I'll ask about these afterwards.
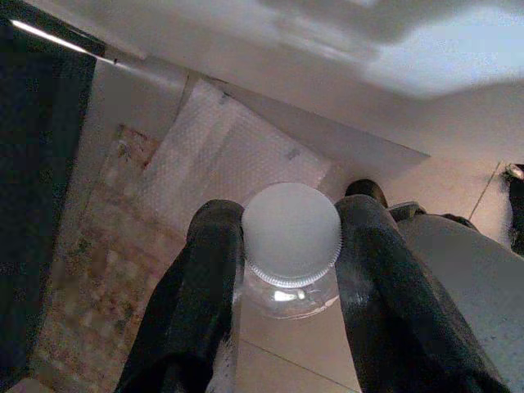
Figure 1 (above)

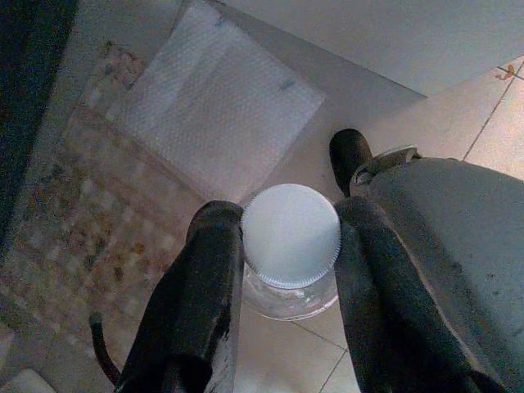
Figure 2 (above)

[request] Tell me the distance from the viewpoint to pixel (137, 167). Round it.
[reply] 0.66 m.
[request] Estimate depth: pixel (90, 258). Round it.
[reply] 0.71 m.
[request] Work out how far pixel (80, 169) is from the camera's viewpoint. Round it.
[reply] 0.69 m.
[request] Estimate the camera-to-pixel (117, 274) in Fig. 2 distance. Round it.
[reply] 0.71 m.
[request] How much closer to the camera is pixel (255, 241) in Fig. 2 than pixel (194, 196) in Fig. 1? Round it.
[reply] 0.57 m.
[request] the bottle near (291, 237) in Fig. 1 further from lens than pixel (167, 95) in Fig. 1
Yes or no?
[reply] No.
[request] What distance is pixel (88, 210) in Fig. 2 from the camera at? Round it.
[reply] 0.70 m.
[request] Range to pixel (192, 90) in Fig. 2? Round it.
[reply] 0.61 m.
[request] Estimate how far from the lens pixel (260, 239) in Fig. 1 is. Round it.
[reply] 0.09 m.
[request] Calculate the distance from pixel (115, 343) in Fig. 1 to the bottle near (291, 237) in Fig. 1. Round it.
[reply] 0.81 m.
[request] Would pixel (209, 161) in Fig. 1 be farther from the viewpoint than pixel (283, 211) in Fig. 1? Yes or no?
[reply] Yes.
